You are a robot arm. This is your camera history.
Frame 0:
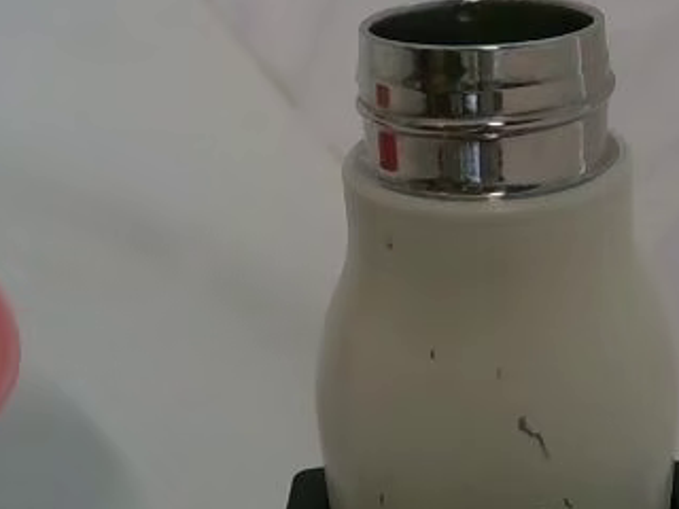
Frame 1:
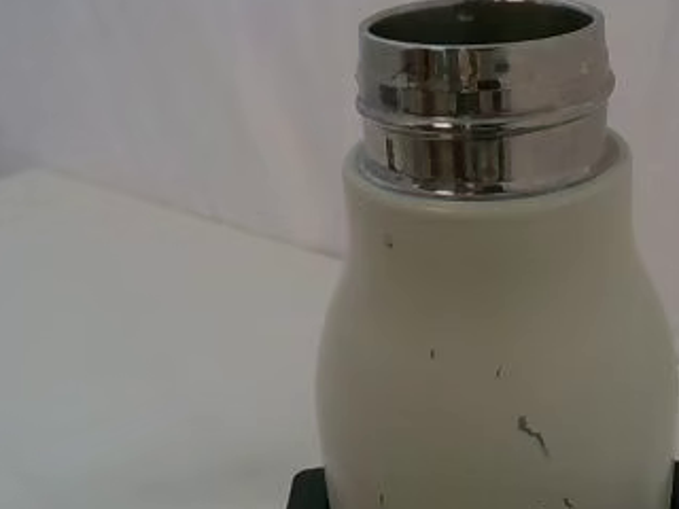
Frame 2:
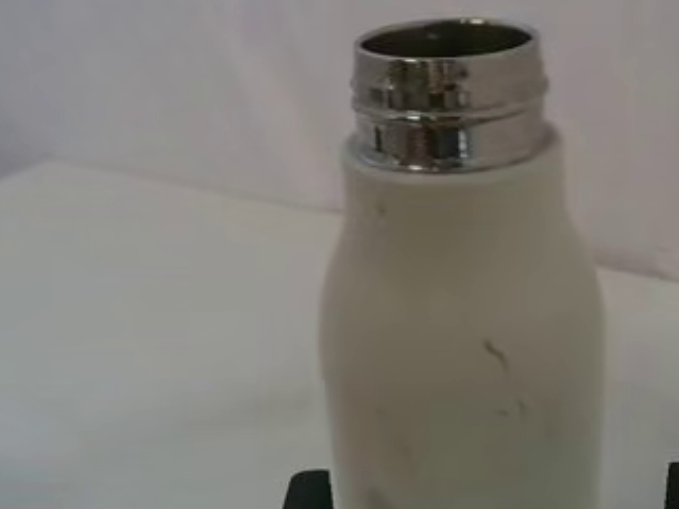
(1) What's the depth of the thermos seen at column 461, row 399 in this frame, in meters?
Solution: 0.191 m
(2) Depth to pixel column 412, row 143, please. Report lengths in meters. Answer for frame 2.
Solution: 0.179 m
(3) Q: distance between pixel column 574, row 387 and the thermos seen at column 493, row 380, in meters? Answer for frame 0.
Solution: 0.013 m
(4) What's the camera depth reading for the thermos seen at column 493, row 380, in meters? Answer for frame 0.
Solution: 0.127 m
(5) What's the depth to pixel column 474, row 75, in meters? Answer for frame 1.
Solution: 0.113 m
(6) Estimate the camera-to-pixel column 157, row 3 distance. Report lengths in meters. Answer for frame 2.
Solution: 0.667 m
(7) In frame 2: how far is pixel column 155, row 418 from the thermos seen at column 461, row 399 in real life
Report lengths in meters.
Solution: 0.297 m
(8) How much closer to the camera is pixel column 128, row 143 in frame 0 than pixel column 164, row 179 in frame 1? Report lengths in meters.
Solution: 0.251 m
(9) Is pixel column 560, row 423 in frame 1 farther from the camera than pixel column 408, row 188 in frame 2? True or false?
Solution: false
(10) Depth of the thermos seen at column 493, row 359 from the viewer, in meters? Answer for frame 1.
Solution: 0.125 m
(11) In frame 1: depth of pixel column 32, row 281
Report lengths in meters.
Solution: 0.625 m
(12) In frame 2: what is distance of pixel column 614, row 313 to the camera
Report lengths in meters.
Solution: 0.493 m
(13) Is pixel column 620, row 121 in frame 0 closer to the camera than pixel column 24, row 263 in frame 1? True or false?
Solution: true
